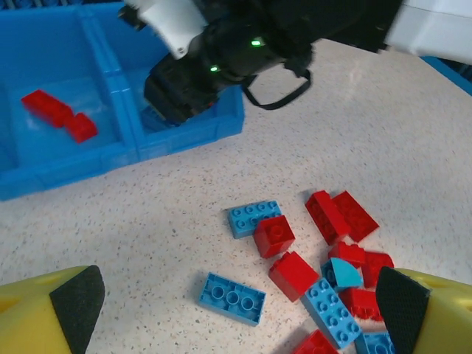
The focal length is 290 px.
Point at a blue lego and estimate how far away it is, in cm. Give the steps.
Position in the image: (238, 302)
Opposite edges: (203, 288), (262, 310)
Size in pixels = sqrt((262 - 203)^2 + (310 - 288)^2) = 63 px
Physical size ≈ 6.4 cm
Distance = focal length * physical size / size in pixels = 290 * 6.4 / 63 = 29.5 cm
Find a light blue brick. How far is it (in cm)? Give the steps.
Position in the image: (245, 217)
Opposite edges: (230, 225), (279, 210)
Size in pixels = sqrt((279 - 230)^2 + (225 - 210)^2) = 51 px
Physical size ≈ 6.5 cm
Distance = focal length * physical size / size in pixels = 290 * 6.5 / 51 = 37.0 cm
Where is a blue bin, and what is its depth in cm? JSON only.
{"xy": [76, 53], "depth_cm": 44.1}
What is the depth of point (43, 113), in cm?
39.8
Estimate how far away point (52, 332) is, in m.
0.069
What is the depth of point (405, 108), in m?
0.569
